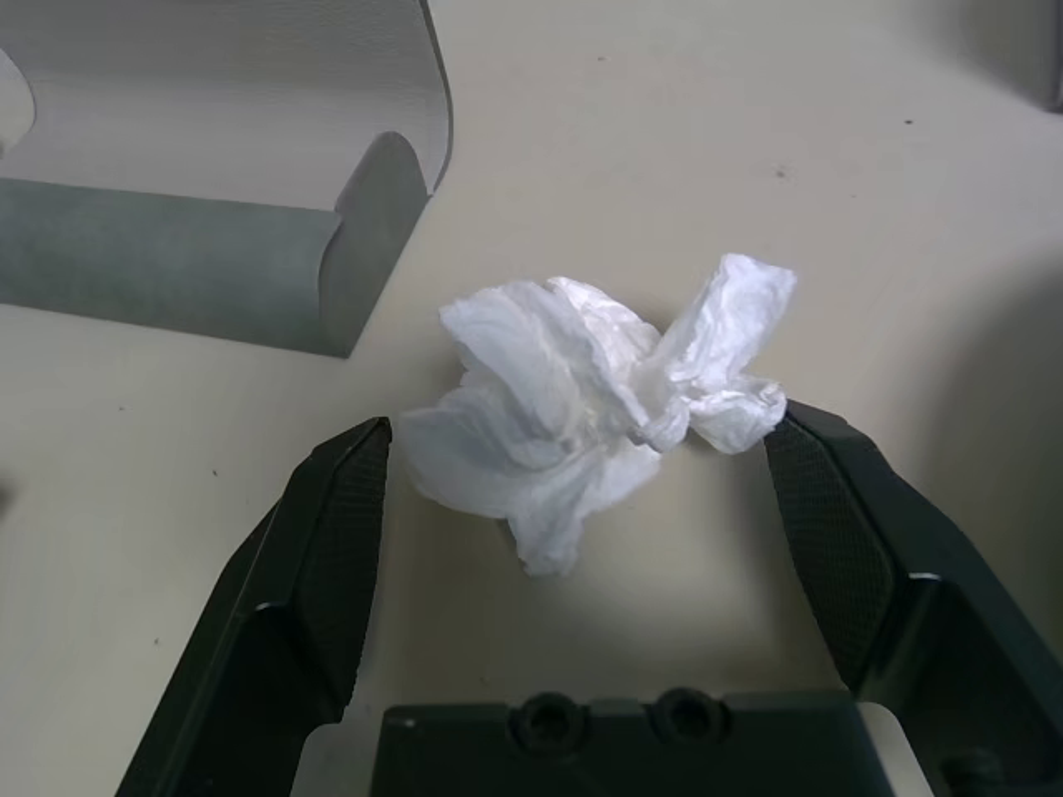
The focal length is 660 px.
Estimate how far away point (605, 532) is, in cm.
12.7
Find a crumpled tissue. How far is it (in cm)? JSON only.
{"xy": [592, 409], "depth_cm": 11.5}
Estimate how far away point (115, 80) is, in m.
0.21
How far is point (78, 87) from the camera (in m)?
0.22
